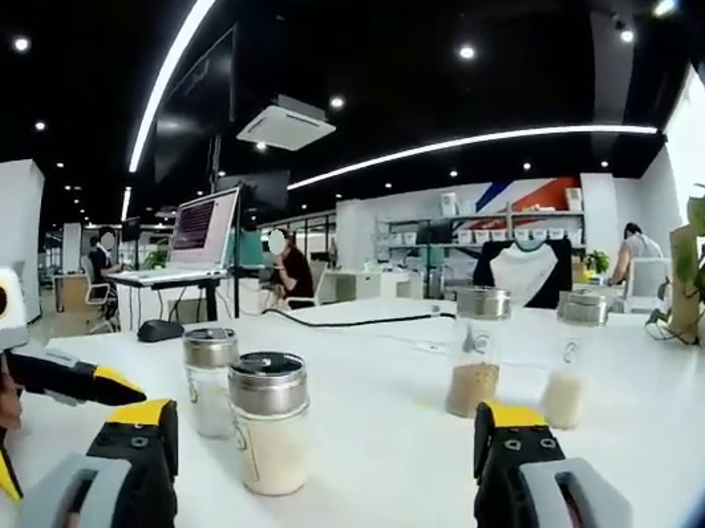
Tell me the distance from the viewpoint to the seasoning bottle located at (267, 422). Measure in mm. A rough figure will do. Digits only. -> 121
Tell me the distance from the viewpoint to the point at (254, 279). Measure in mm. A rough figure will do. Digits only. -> 2176
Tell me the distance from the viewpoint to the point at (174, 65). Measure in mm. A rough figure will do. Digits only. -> 1476
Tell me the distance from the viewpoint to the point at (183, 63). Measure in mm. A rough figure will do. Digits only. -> 1890
